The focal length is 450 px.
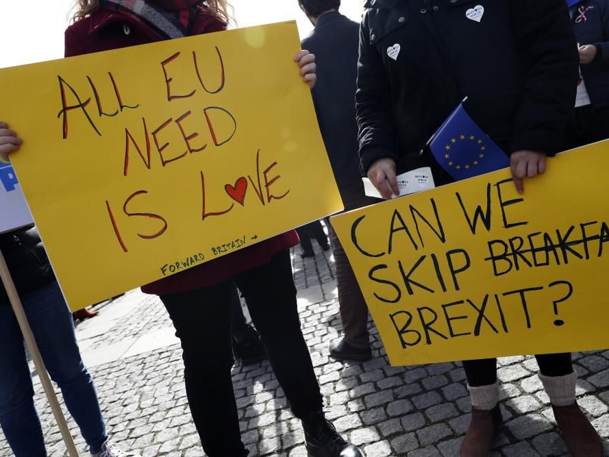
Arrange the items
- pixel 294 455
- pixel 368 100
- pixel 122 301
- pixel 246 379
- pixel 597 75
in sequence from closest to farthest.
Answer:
pixel 368 100, pixel 294 455, pixel 597 75, pixel 246 379, pixel 122 301

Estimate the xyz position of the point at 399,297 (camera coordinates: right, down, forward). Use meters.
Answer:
(0.36, 0.26, 1.70)

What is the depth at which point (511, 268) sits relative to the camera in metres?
1.58

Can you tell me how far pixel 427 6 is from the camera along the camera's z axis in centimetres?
163

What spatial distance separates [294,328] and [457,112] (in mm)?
1159

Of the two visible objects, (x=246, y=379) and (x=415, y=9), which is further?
(x=246, y=379)

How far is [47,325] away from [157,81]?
4.58ft

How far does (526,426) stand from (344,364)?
1.32 m

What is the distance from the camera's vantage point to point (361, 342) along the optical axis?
307 centimetres

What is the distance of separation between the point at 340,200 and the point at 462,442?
3.89 ft

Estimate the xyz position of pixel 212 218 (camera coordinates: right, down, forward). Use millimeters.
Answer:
(-348, -39, 1719)

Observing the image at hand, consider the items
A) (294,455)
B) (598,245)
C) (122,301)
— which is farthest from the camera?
(122,301)

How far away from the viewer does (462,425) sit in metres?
2.15

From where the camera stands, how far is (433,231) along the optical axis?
1.62m

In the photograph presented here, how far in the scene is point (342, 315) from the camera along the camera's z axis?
3103 millimetres

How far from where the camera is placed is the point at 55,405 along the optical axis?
2.06m

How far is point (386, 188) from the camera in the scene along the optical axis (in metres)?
1.73

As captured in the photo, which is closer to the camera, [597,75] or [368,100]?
[368,100]

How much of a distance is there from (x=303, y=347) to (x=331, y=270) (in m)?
3.72

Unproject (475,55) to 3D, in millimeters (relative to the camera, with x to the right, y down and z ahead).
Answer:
(609, -616, 1589)

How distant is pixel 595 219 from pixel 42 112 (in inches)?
73.3

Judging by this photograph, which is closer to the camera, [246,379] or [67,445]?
[67,445]

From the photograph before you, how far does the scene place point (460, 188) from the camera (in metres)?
1.55
